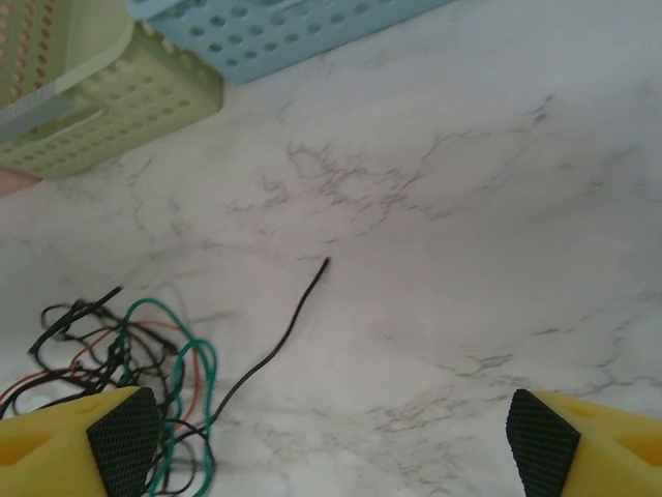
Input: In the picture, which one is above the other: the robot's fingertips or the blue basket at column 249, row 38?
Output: The blue basket at column 249, row 38 appears above the robot's fingertips in the picture.
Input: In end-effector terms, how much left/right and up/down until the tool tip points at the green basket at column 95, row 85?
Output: Needs 5.6in left and 2.2in up to point at the green basket at column 95, row 85.
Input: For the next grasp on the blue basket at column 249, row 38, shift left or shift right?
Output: Confirmed: left.
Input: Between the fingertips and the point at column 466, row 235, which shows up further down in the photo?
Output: The fingertips are further down in the photo.
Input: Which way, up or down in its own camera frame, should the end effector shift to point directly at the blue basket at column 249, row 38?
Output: Up, toward the blue basket at column 249, row 38.
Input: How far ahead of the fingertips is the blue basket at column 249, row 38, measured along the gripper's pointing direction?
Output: About 7.8in.
